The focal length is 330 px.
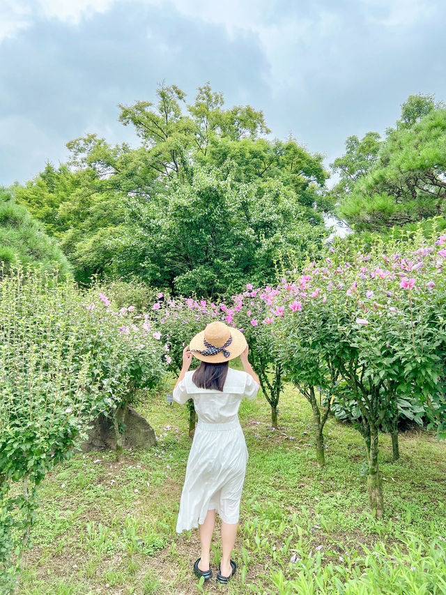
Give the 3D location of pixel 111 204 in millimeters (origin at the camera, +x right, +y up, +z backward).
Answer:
(-4697, 3917, -13789)

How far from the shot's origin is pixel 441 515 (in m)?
2.84

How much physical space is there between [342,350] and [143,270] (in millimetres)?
8812

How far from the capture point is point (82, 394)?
6.74 feet

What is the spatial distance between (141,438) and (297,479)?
1.99m

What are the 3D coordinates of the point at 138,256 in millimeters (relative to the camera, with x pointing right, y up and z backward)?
(-2808, 1363, -10820)

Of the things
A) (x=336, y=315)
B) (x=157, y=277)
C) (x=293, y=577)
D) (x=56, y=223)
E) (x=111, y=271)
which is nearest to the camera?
(x=293, y=577)

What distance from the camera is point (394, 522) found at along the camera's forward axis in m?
2.75

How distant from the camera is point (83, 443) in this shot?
159 inches

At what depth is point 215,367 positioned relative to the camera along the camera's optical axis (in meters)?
2.12

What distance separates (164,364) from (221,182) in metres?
7.01

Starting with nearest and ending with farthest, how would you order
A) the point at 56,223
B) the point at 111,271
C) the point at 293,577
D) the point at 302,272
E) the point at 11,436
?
the point at 11,436 < the point at 293,577 < the point at 302,272 < the point at 111,271 < the point at 56,223

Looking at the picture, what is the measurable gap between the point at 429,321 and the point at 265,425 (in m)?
3.61

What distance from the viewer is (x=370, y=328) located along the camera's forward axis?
249cm

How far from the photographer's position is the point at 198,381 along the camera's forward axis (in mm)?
2113

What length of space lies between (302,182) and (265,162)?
2198mm

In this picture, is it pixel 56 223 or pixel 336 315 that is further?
pixel 56 223

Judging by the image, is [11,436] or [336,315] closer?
[11,436]

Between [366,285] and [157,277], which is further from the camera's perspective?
[157,277]

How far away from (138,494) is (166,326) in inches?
85.0

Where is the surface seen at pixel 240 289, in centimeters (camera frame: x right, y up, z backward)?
(50, 22, -947)

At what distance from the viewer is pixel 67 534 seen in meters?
2.55

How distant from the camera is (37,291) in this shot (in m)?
3.96
